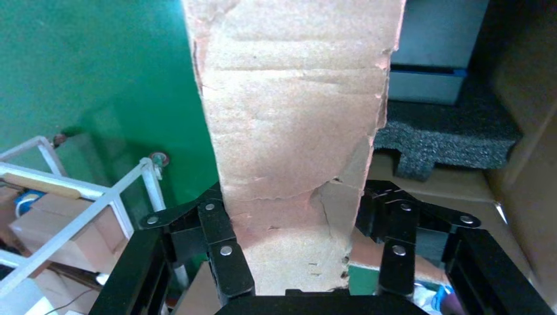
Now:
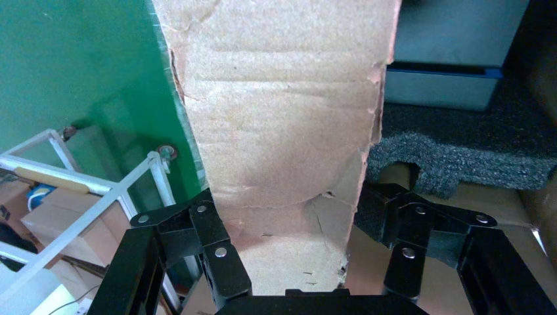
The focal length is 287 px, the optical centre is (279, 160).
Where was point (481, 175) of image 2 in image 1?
[451, 157]
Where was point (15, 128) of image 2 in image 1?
out of view
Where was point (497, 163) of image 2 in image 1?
[464, 145]
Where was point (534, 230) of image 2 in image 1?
[498, 205]
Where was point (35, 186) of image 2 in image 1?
[23, 191]
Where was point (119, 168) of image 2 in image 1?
[108, 175]
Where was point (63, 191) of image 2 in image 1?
[53, 197]
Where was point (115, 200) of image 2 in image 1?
[108, 205]
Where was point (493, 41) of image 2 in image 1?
[458, 46]
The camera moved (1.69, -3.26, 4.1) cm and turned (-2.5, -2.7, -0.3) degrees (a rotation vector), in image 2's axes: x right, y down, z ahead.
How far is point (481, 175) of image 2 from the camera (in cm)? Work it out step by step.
In image 1: (451, 157)
Lens distortion: small
Without the rotation = (451, 157) rotated by (2.5, 2.7, 0.3) degrees = (470, 145)
Disparity in y = 145 - 175 = -30 px
Pixels from centre = 145 - 160 = -15 px
Depth = (focal length * move down - pixels from centre * move ahead) / disparity = (287 * (-3.26) - (-15) * 4.1) / (-30) = (-935.62 - (-61.5)) / (-30) = -874.12 / (-30) = 29.1 cm
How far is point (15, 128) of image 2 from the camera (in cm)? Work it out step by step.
In image 1: out of view, so can't triangulate
Depth by eye: about 175.6 cm
